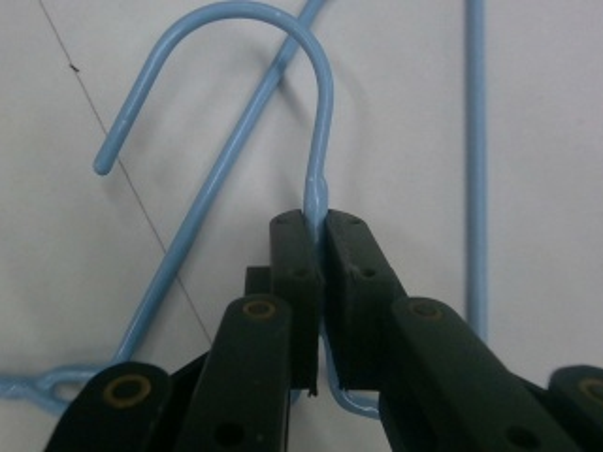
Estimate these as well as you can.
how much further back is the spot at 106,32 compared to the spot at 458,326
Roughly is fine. By about 2 inches.
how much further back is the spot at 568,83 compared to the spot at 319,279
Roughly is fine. By about 2 inches.
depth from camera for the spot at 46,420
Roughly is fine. It's about 4 inches away.
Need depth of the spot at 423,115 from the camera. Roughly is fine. The spot at 423,115 sits about 5 inches away.
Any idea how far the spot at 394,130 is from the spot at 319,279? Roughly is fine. They're about 3 inches apart.
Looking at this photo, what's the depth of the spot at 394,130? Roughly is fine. Roughly 5 inches from the viewpoint.
